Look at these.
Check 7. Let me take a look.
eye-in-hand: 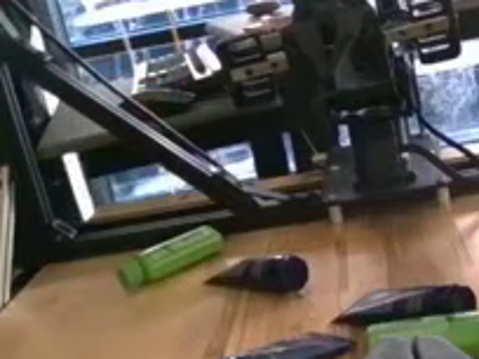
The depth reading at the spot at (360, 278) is 23.3 inches.
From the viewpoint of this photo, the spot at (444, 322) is 17.4 inches away.
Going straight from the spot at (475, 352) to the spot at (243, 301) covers 8.7 inches.
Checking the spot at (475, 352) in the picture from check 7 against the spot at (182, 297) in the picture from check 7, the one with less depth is the spot at (475, 352) in the picture from check 7.
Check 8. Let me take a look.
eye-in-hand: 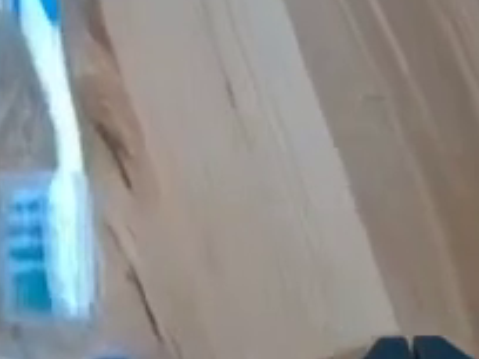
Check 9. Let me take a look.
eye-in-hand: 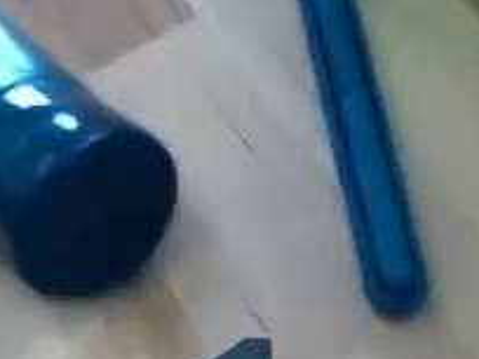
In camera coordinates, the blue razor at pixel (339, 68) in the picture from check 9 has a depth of 5.1 inches.
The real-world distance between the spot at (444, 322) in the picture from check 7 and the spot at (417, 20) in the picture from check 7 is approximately 9.7 inches.
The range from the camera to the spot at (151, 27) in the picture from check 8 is 7.5 inches.
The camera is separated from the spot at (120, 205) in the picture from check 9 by 4.5 inches.
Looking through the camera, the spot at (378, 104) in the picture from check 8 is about 6.9 inches away.
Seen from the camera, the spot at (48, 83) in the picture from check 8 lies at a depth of 7.4 inches.
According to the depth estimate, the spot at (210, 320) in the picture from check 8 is 7.0 inches from the camera.
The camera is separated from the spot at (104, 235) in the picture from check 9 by 4.5 inches.
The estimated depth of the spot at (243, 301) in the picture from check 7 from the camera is 23.7 inches.
